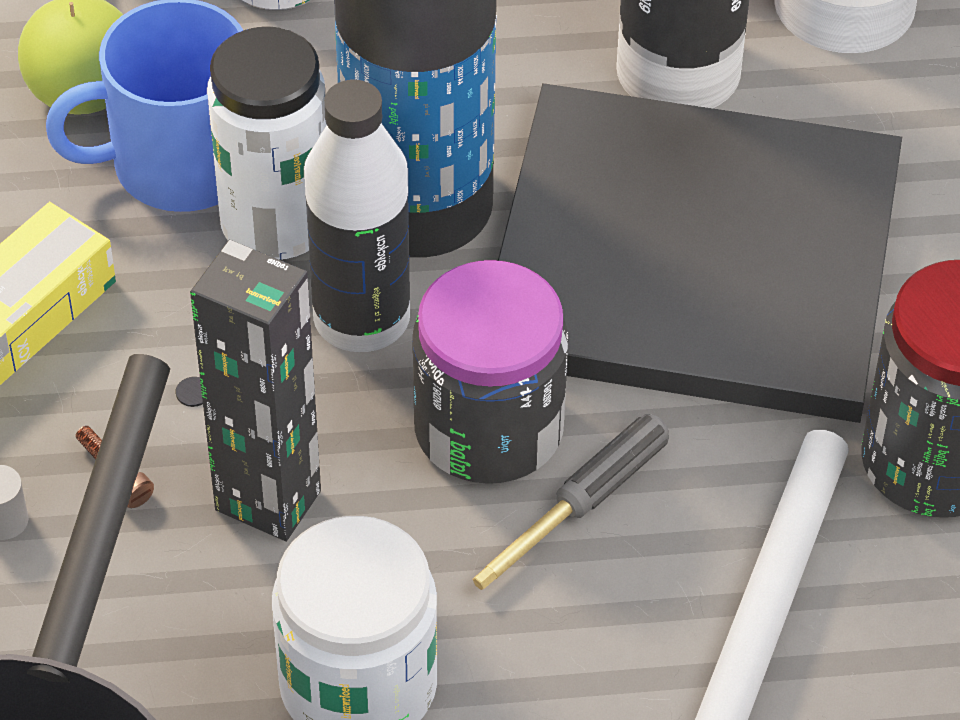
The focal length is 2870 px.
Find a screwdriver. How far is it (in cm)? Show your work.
Position in the image: (587, 487)
Edges: (557, 490), (581, 517)
Span in pixels = sqrt((581 - 557)^2 + (517 - 490)^2) = 36 px
True span ≈ 1.9 cm
Distance = focal length * true span / span in pixels = 2870 * 1.9 / 36 = 151.5 cm
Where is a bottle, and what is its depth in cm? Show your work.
Position in the image: (358, 223)
Edges: (307, 217), (407, 214)
Span in pixels = sqrt((407 - 307)^2 + (217 - 214)^2) = 100 px
True span ≈ 5.4 cm
Distance = focal length * true span / span in pixels = 2870 * 5.4 / 100 = 155.0 cm
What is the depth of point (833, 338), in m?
1.601
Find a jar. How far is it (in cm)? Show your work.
Position in the image: (489, 372)
Edges: (490, 260), (490, 482)
Span in pixels = 482 - 260 = 222 px
True span ≈ 12.2 cm
Distance = focal length * true span / span in pixels = 2870 * 12.2 / 222 = 157.7 cm
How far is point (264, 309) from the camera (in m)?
1.396
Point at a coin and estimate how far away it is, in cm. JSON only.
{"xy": [189, 392], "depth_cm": 159.8}
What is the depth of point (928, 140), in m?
1.720
